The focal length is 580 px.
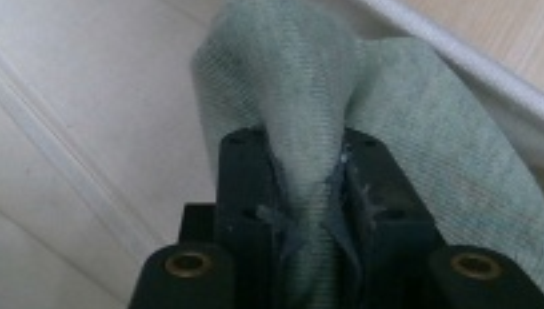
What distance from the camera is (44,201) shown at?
204 mm

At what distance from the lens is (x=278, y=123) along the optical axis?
10.0cm

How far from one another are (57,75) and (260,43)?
0.133 metres

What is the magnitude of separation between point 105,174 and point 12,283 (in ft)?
0.161

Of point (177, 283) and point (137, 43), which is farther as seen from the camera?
point (137, 43)

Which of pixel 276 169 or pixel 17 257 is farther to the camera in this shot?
pixel 17 257

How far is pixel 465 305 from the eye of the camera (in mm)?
67

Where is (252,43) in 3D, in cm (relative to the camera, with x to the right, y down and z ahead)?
(-0.4, -2.0, 10.5)

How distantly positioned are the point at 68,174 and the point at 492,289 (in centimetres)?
16.9

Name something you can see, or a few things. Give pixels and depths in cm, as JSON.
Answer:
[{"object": "grey-green cloth", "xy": [454, 158], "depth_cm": 11.4}]

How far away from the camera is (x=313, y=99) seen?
0.098 m

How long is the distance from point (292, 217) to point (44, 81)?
0.492 ft

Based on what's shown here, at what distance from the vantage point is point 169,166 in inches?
8.16

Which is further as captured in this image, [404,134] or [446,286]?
[404,134]

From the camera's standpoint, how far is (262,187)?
0.290 ft

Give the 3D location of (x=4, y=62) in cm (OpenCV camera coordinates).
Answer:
(-10.0, -3.4, 21.1)

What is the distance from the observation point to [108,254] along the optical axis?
202 mm

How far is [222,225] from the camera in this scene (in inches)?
3.17
